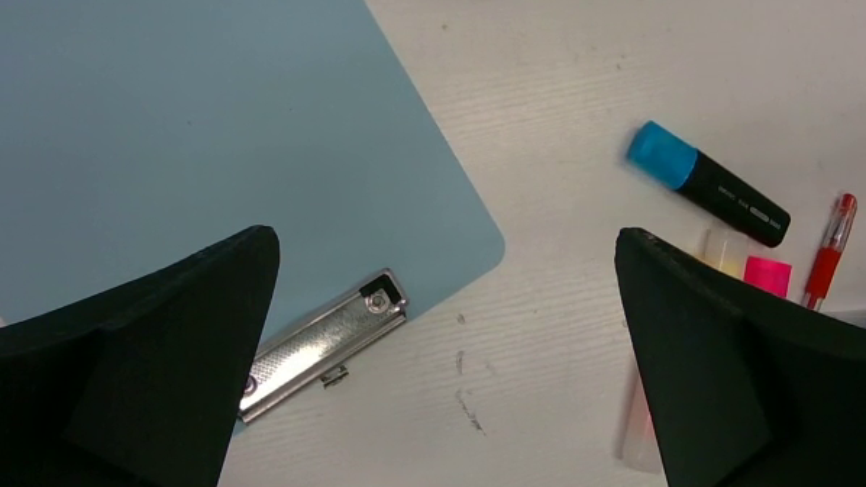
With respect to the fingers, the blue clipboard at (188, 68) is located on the left.
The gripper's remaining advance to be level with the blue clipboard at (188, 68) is 13.4 centimetres.
